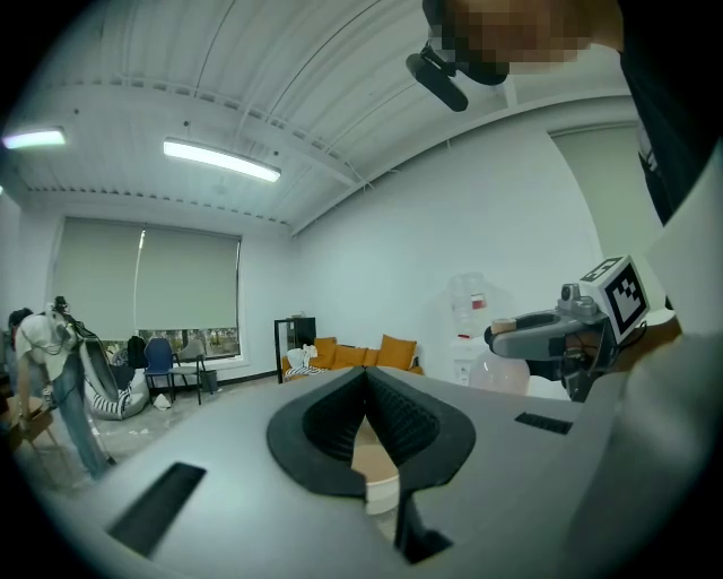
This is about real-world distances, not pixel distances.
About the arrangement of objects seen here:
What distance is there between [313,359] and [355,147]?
9.349 ft

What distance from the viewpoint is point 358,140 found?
158.0cm

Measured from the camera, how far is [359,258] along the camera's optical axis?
2248mm

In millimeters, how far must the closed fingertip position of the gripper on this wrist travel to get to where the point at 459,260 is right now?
1590

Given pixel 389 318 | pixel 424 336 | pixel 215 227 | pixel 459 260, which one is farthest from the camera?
pixel 215 227

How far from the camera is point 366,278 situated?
214.7 cm

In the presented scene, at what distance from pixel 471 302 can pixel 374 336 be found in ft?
4.02

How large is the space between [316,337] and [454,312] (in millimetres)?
2345

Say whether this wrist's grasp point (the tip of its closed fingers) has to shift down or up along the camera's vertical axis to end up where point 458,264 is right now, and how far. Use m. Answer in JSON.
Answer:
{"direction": "up", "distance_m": 0.248}

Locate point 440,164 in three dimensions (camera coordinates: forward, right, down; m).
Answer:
(1.514, 0.837, -1.303)

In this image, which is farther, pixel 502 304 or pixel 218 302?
pixel 218 302

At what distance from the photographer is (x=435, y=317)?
5.055ft

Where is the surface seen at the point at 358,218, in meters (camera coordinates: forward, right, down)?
(2.292, -0.049, -0.935)

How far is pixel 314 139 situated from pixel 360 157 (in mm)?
612

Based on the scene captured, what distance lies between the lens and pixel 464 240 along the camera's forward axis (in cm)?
137.4

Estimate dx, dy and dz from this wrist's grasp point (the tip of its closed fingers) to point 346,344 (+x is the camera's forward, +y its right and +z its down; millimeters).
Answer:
(2237, -235, 786)

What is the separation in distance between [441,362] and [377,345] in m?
0.77

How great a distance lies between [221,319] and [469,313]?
3.57 metres

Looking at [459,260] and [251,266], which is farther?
[251,266]

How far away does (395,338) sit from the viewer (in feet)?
5.76

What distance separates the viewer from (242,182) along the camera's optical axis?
1910mm

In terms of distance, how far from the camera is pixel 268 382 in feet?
8.28

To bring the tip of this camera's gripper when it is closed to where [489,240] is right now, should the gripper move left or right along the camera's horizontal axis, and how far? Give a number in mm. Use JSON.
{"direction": "right", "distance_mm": 1076}

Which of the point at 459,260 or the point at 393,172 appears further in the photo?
the point at 393,172

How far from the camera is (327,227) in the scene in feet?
9.20

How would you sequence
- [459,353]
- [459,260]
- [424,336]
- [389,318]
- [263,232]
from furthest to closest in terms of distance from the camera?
[263,232] → [389,318] → [424,336] → [459,260] → [459,353]

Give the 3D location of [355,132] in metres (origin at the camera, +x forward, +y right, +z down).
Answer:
(1.470, -0.074, -1.644)
